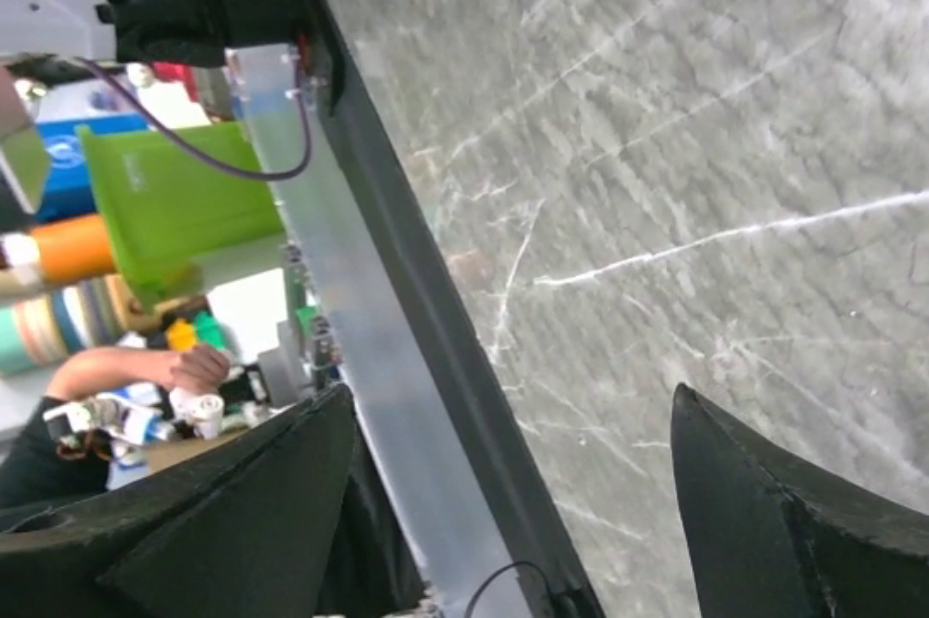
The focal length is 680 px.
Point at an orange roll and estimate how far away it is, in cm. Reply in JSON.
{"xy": [76, 247], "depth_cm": 238.3}
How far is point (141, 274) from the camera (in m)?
1.145
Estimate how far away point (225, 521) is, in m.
0.089
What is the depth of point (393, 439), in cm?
75.9
